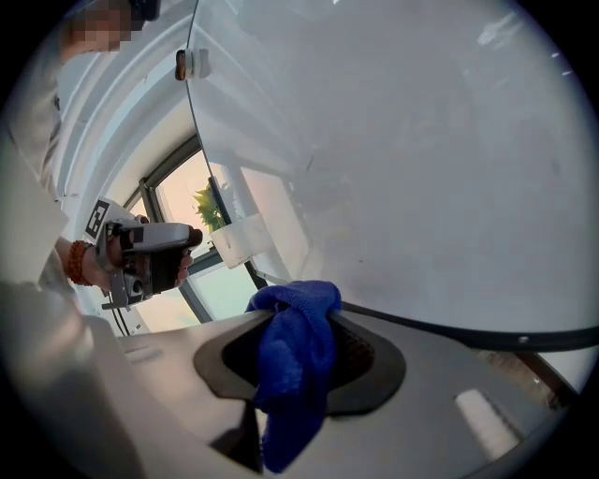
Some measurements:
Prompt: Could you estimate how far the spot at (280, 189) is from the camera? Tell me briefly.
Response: Looks like 5.8 in.

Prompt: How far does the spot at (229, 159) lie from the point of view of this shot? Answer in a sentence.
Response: The depth is 8.3 in.

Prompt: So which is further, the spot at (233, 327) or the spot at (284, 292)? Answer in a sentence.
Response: The spot at (284, 292) lies farther out.

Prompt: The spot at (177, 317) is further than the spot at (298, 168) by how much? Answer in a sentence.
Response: The gap is 36.0 in.

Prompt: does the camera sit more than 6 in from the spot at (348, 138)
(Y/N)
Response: N

